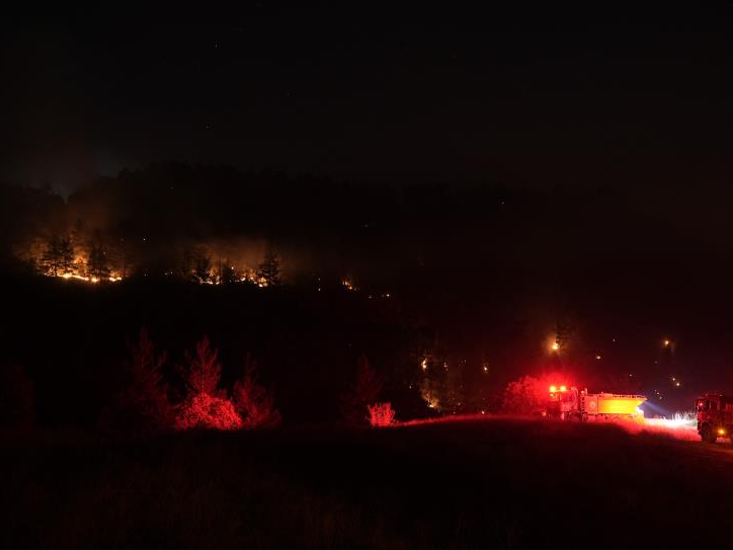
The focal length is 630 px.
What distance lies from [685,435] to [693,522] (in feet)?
82.9

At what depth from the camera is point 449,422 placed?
29398 millimetres

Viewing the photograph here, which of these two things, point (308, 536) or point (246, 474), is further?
point (246, 474)

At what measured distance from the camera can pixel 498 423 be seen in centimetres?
2831

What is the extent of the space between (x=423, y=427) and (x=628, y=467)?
8181 millimetres

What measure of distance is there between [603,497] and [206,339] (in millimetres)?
53744

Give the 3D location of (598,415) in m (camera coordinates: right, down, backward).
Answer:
(14.70, 8.93, -39.19)

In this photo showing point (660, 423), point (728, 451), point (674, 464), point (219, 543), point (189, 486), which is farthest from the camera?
point (660, 423)

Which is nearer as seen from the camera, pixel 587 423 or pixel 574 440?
pixel 574 440

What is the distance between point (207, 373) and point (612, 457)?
152 feet

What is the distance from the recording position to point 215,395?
6048cm

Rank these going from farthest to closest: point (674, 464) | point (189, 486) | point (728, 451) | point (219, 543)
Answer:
point (728, 451)
point (674, 464)
point (189, 486)
point (219, 543)

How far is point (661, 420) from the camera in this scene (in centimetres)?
5393

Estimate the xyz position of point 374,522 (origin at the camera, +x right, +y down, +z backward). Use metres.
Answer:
(0.13, 4.04, -10.21)

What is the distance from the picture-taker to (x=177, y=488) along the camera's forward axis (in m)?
10.2

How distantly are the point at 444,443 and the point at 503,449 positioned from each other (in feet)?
6.63

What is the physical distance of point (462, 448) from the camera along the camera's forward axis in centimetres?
1915

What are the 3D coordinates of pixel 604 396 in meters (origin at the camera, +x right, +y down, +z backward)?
(15.31, 7.83, -39.78)

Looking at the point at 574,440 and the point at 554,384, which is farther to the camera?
the point at 554,384

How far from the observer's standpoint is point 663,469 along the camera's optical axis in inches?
784

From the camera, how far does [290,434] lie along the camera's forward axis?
1855 cm

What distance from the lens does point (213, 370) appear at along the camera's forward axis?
211 feet

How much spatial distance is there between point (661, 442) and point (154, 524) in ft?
86.5
